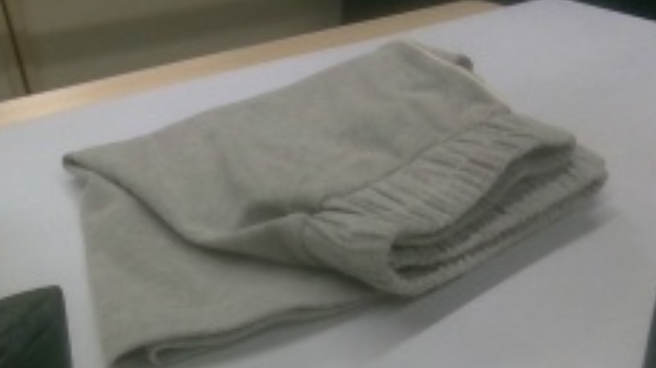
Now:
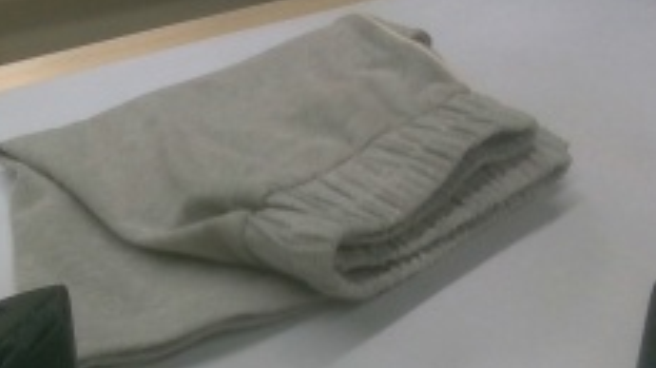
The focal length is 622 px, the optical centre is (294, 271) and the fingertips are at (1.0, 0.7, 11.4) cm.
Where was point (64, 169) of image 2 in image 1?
[131, 177]
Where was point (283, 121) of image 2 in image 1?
[334, 136]
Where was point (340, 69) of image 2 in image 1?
[386, 91]
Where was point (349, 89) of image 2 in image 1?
[395, 109]
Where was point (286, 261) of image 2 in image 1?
[343, 258]
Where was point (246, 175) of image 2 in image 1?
[302, 183]
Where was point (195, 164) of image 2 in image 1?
[253, 173]
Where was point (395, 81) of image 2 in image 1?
[438, 101]
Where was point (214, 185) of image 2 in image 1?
[273, 191]
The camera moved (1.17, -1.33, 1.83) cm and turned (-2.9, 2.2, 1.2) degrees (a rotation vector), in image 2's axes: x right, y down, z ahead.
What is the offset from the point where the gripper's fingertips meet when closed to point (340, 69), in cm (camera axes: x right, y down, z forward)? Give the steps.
Same point in image 1: (386, 91)
Lens distortion: small
With the camera's turn undone = (386, 91) rotated by (2.9, -2.2, -1.2) degrees = (359, 56)
Parallax in x = 359 - 340 = 19 px
Pixels from centre = 359 - 294 = 65 px
Depth = (focal length * move right - pixels from centre * move ahead) / parallax = (622 * 1.17 - 65 * 1.83) / 19 = (727.74 - 118.95) / 19 = 608.79 / 19 = 32.0 cm
Right of the camera = (x - centre x) * depth / focal length = (340 - 294) * 32.0 / 622 = 2.4 cm
Down from the camera = (y - centre y) * depth / focal length = (69 - 271) * 32.0 / 622 = -10.4 cm
Offset = (right, down, depth) - fingertips = (2.4, -10.4, 32.0) - (1.0, 0.7, 11.4) = (1.4, -11.1, 20.6) cm
Between the fingers? no
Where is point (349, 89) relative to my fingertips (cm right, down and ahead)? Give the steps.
Same point in image 1: (395, 109)
Lens distortion: small
With the camera's turn undone = (395, 109) rotated by (2.9, -2.2, -1.2) degrees = (368, 74)
Parallax in x = 368 - 349 = 19 px
Pixels from centre = 368 - 294 = 74 px
Depth = (focal length * move right - pixels from centre * move ahead) / parallax = (622 * 1.17 - 74 * 1.83) / 19 = (727.74 - 135.42) / 19 = 592.32 / 19 = 31.2 cm
Right of the camera = (x - centre x) * depth / focal length = (349 - 294) * 31.2 / 622 = 2.8 cm
Down from the camera = (y - centre y) * depth / focal length = (89 - 271) * 31.2 / 622 = -9.1 cm
Offset = (right, down, depth) - fingertips = (2.8, -9.1, 31.2) - (1.0, 0.7, 11.4) = (1.8, -9.8, 19.8) cm
Between the fingers? no
